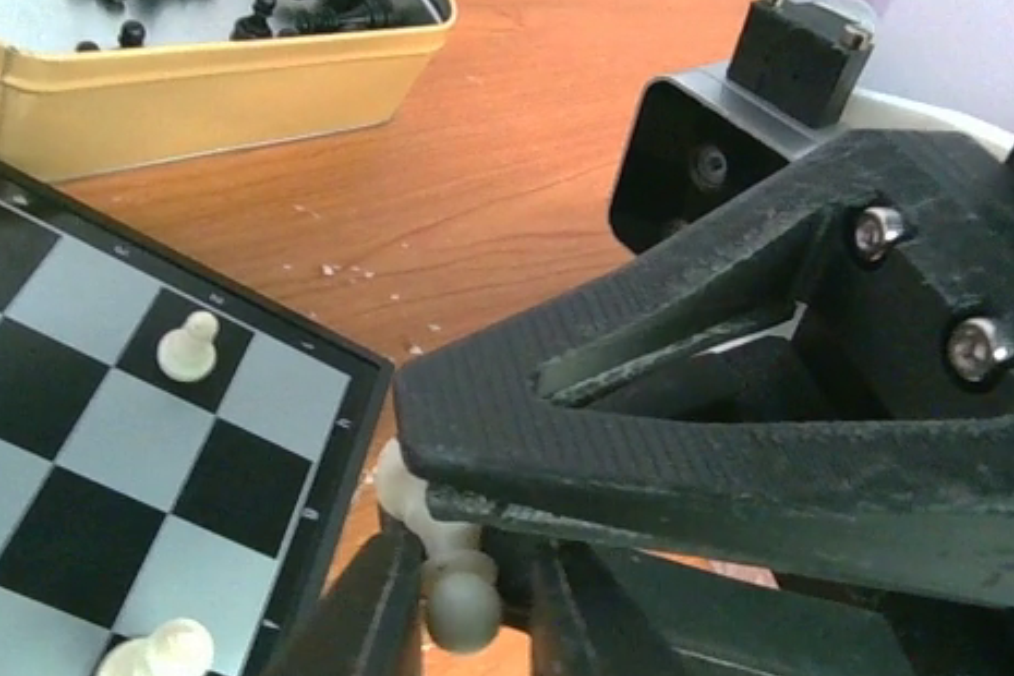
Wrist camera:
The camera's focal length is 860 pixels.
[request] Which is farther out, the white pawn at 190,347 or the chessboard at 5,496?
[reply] The white pawn.
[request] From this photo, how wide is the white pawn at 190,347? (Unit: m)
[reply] 0.015 meters.
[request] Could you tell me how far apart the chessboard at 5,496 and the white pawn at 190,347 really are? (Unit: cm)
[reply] 5.9 centimeters.
